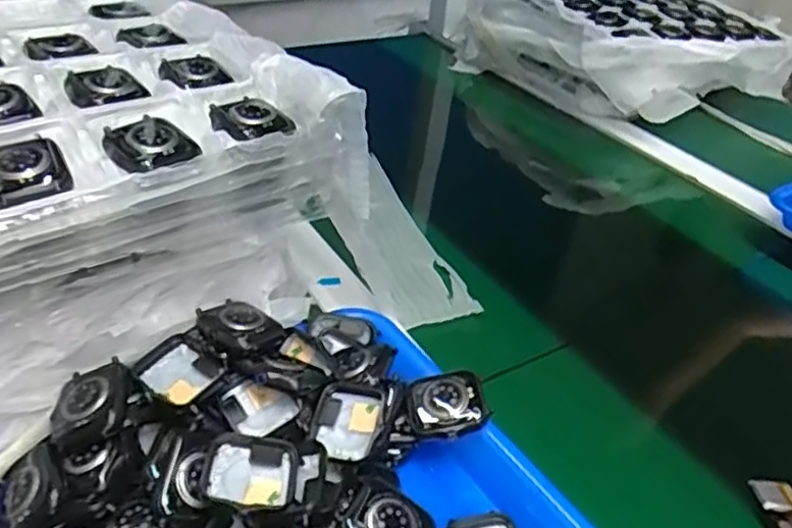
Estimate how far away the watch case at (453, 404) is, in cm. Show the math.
Endpoints: (407, 414), (484, 397)
True span ≈ 4.3 cm
Apparent span = √((484 - 407)² + (414 - 397)²) = 79 px
Focal length ≈ 690 px
Depth = focal length · true span / apparent span = 690 · 4.3 / 79 = 37.6 cm
